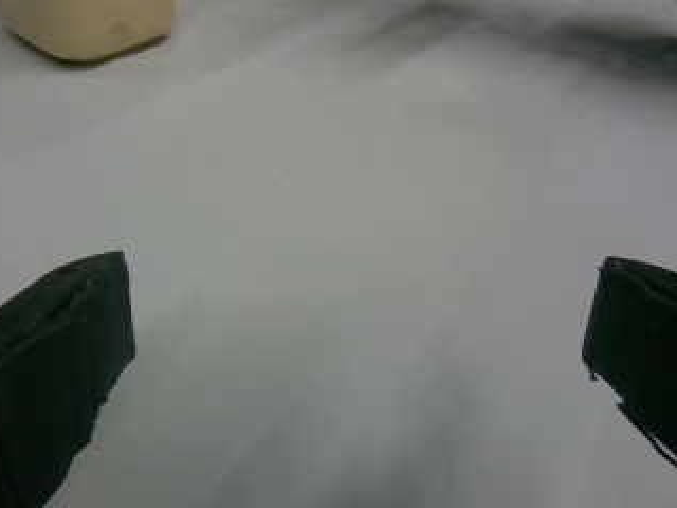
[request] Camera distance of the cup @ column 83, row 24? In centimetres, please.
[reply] about 22.8 centimetres
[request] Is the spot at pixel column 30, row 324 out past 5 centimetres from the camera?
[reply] yes
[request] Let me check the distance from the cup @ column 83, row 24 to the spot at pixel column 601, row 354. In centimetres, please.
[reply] about 26.6 centimetres
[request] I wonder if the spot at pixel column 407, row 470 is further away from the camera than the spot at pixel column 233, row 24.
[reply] no
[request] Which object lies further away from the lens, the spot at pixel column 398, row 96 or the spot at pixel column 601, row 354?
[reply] the spot at pixel column 398, row 96
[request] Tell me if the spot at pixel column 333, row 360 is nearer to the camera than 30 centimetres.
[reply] yes
